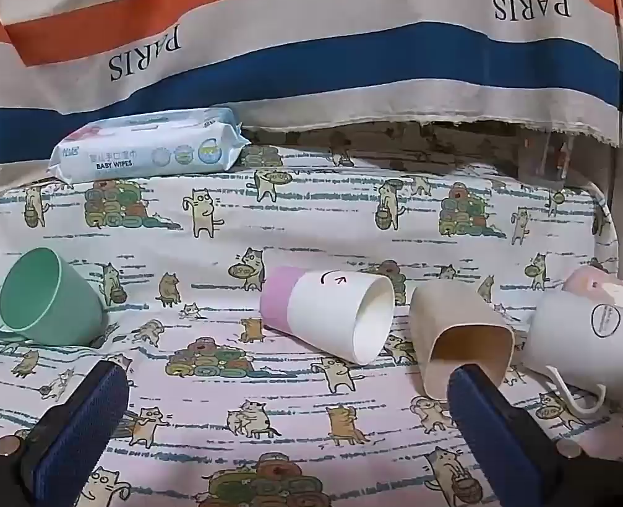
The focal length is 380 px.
Please determine whether point (545,101) is closer to the camera than point (578,233).
=> yes
Depth of point (2,387) from the viewer, in cm?
=> 23.0 cm
Along the viewing direction, how far away is point (371,460), in cm?
=> 21.2 cm
Say the depth of point (34,213). Give it in cm.
=> 33.7 cm
how far between point (578,233) and point (34,213)
Give it in cm.
=> 72.7 cm
How far does point (82,122) lie from the point of view of this shot, in cm?
=> 40.2 cm
camera to point (547,71) distance pls
Give it in cm.
=> 36.6 cm
What's the 3D distance point (2,387) to point (545,101), in cm?
=> 65.0 cm
